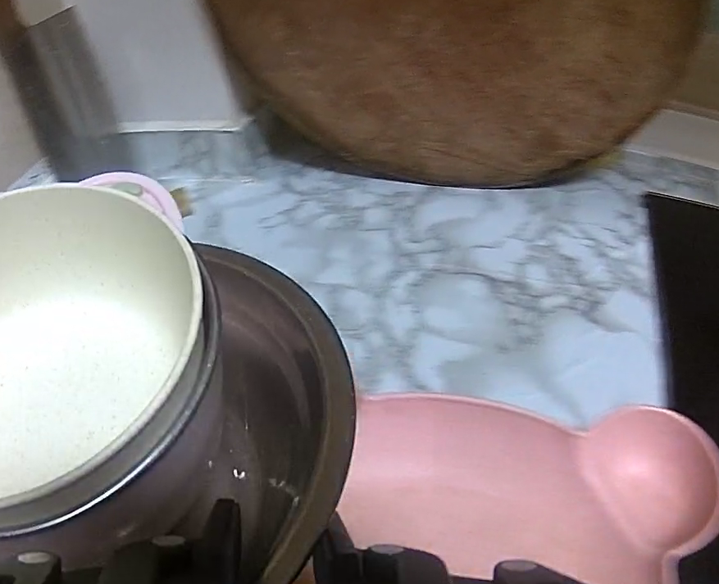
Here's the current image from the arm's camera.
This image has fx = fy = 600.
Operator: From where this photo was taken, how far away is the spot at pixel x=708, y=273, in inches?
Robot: 16.6 inches
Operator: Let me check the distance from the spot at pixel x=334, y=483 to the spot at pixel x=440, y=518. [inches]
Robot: 5.9 inches
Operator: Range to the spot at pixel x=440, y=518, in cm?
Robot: 26.1 centimeters
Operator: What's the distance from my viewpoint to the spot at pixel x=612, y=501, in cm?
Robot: 24.6 centimeters
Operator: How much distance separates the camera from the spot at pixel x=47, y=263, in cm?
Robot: 16.7 centimeters
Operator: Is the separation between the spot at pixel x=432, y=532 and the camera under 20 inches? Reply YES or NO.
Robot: YES
